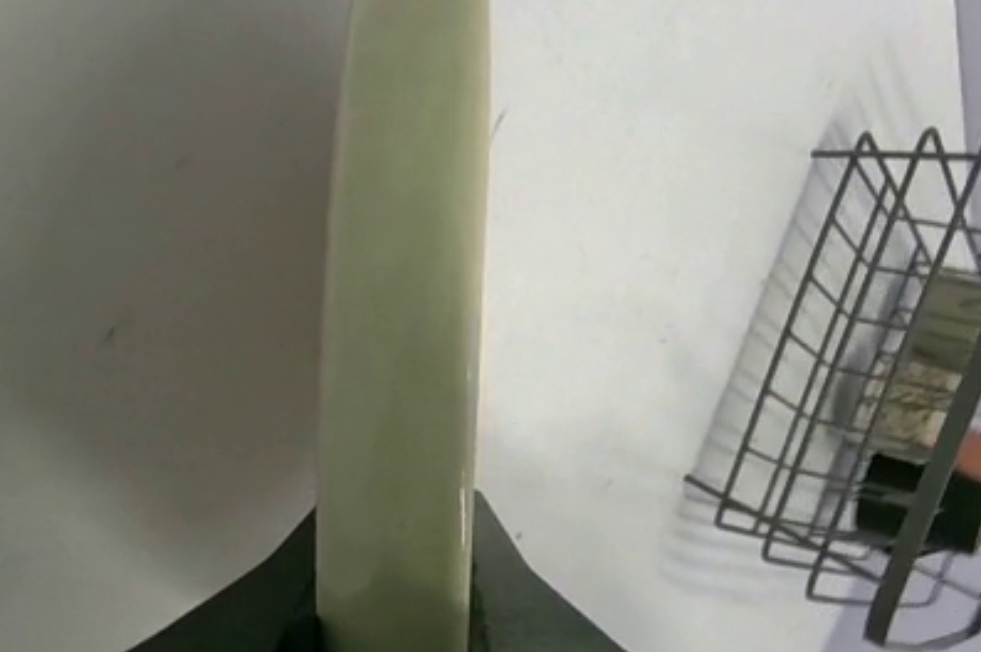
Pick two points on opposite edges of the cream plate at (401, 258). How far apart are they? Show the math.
Real size ≈ 1.5 cm
Edge pixels: (319, 397), (474, 402)
Apparent size = √((474 − 319)² + (402 − 397)²) = 155 px
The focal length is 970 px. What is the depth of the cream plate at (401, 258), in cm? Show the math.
Depth = focal length × real size / apparent size = 970 × 1.5 / 155 = 9.4 cm
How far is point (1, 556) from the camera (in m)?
0.207
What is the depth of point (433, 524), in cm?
9.0
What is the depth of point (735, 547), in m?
0.586
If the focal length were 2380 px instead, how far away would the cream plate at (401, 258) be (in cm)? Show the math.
Depth = focal length × real size / apparent size = 2380 × 1.5 / 155 = 23.0 cm
